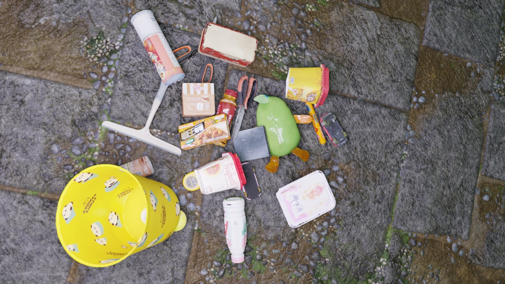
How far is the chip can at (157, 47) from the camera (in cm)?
106.8
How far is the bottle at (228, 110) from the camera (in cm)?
112.4
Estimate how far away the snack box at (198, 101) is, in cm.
109.9
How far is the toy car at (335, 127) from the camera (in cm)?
120.9
